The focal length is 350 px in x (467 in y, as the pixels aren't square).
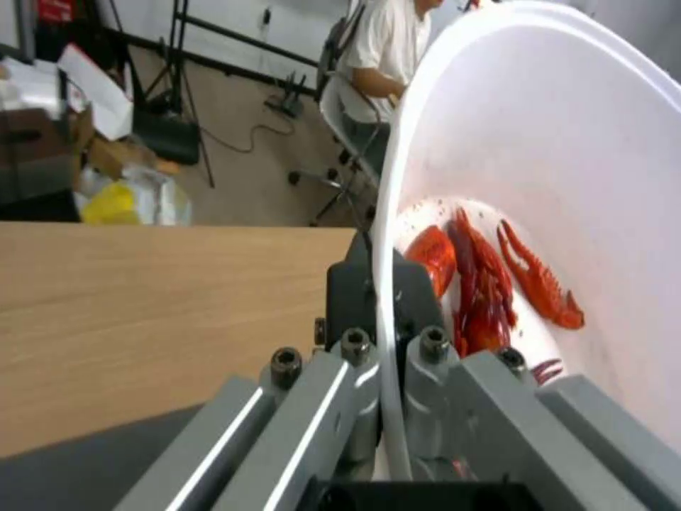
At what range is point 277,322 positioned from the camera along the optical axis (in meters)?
0.606

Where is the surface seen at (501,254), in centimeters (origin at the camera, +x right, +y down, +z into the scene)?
(10.5, 0.0, 22.4)

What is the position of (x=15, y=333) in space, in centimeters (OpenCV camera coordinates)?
(-40.3, 7.4, 42.2)

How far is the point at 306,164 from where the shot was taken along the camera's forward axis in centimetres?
267.0

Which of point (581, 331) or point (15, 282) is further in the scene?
point (15, 282)

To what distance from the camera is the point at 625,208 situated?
0.668 feet

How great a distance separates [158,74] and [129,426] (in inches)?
98.05

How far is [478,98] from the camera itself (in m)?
0.189

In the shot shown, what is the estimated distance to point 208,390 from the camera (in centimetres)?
48.8

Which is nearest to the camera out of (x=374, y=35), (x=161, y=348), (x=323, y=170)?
(x=161, y=348)

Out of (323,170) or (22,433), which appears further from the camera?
(323,170)

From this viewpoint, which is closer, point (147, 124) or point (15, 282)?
point (15, 282)

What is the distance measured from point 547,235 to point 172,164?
220.5 centimetres

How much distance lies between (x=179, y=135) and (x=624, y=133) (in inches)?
88.00

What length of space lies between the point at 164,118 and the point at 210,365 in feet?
6.259

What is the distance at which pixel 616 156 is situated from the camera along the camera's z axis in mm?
199

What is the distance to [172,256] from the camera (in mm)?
589

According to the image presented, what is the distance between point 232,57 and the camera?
2.766 metres

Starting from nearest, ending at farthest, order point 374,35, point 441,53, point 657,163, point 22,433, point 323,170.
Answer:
1. point 441,53
2. point 657,163
3. point 22,433
4. point 374,35
5. point 323,170

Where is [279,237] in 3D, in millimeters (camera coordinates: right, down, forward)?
(-128, -28, 740)

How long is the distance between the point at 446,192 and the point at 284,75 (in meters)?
3.108

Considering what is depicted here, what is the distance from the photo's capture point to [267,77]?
2.985m

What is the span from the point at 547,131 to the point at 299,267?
0.549 metres
